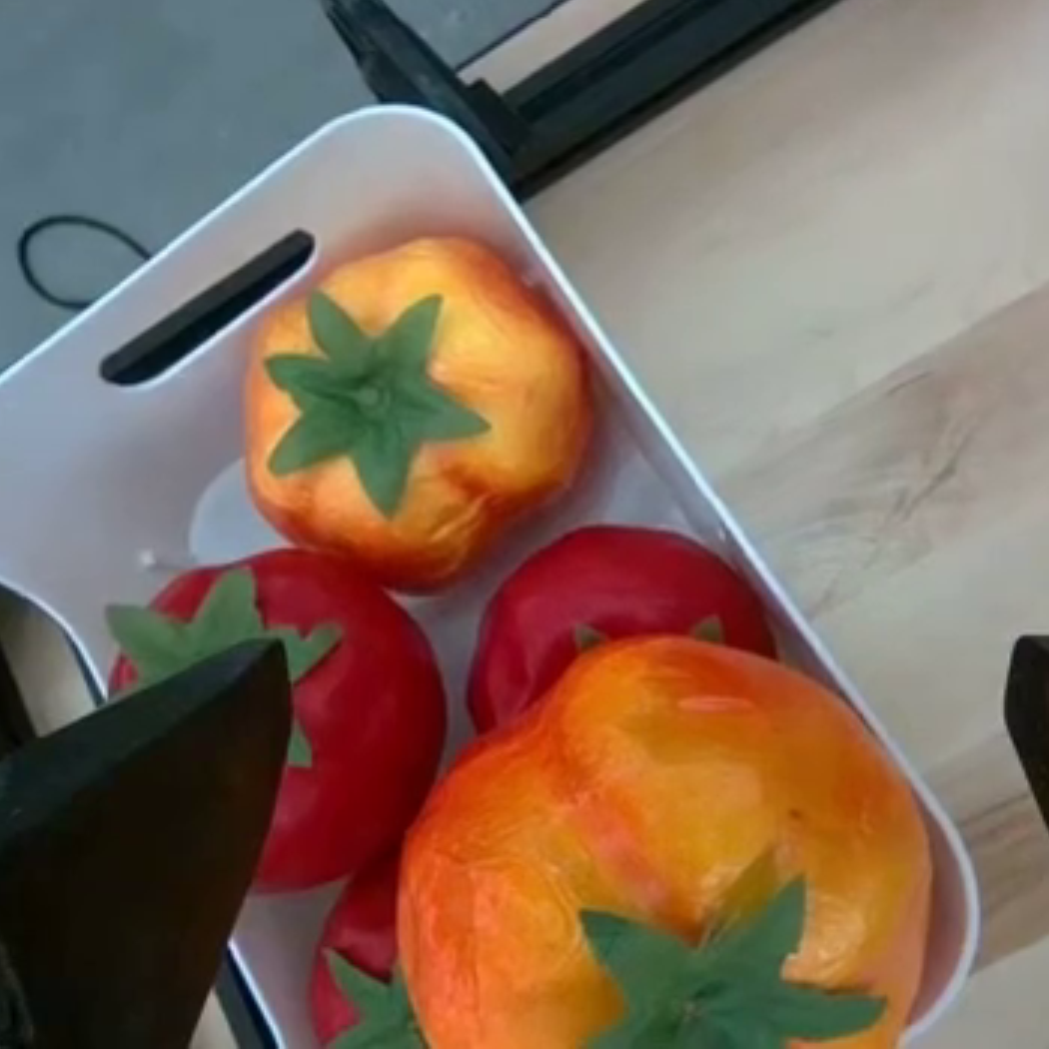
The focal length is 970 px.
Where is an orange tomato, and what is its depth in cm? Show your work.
Position in the image: (421, 481)
Edge pixels: (272, 520), (540, 303)
Span in the image = √((540 − 272)² + (520 − 303)²) = 345 px
True span ≈ 7.2 cm
Depth = focal length × true span ÷ span in the image = 970 × 7.2 ÷ 345 = 20.2 cm
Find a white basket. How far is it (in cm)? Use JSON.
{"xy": [88, 469], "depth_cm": 22.9}
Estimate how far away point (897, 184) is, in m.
0.25
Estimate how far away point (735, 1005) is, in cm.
12.2
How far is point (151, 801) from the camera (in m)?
0.08
